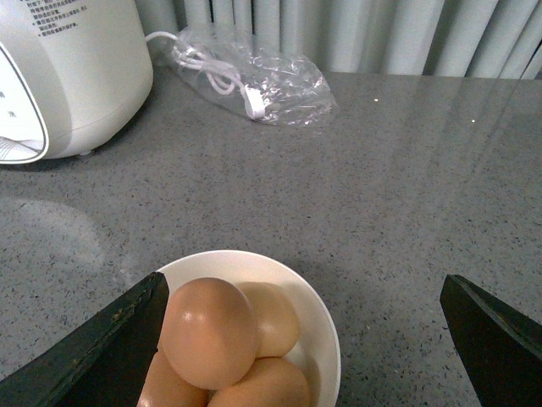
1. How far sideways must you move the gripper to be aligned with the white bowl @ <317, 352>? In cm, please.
Right: 1.6 cm
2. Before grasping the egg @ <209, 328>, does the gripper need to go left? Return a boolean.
True
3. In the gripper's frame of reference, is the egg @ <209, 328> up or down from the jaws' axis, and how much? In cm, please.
Down: 3.7 cm
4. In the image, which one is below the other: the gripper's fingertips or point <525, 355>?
Point <525, 355>
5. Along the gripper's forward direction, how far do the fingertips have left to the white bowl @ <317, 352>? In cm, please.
3.8 cm
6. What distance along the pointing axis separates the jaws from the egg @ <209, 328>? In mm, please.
15 mm
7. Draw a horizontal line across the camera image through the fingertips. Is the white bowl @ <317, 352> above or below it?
Below
